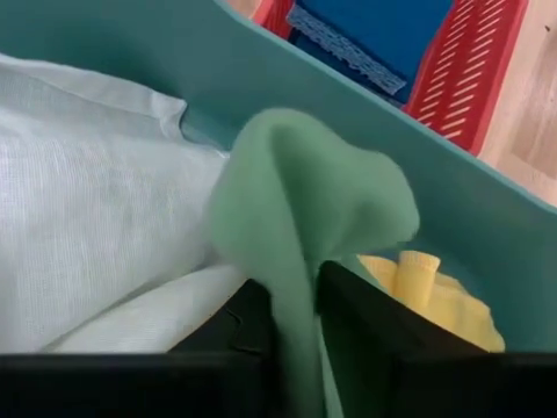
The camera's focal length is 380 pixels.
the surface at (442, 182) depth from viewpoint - 0.157 m
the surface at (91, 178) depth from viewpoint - 0.116 m
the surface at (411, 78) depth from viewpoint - 0.174 m
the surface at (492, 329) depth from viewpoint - 0.174 m
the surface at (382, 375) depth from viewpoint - 0.061 m
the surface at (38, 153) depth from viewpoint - 0.107 m
